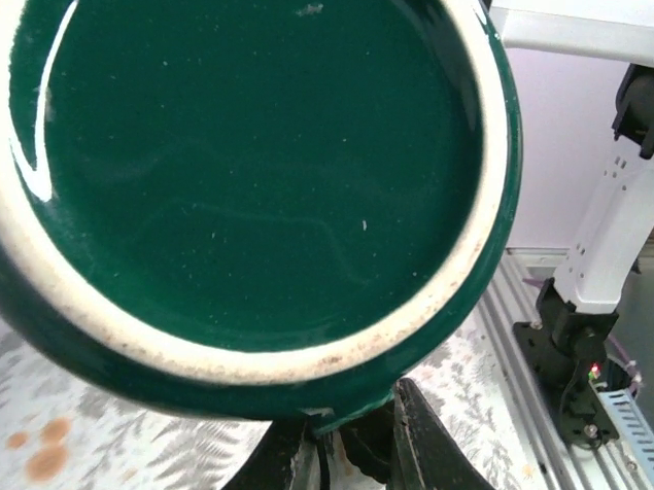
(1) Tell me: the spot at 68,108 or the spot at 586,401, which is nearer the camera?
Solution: The spot at 68,108.
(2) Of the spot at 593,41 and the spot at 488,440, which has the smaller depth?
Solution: The spot at 593,41.
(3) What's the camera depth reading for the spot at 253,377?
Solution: ~68 millimetres.
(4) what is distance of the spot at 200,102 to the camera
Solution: ~80 millimetres.
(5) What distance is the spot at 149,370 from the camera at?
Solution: ~65 millimetres.
